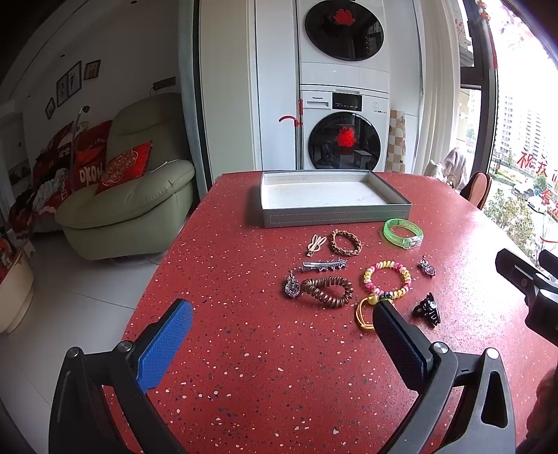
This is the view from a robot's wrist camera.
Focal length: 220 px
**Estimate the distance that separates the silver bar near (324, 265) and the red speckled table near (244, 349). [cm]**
approx. 14.6 centimetres

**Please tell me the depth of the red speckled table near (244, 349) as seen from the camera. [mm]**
approx. 190 millimetres

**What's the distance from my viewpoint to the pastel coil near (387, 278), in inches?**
approx. 10.1 inches

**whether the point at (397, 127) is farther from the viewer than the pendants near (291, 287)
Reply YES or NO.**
YES

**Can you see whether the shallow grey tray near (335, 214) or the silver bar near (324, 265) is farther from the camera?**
the shallow grey tray

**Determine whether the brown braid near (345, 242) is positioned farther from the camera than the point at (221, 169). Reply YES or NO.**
NO

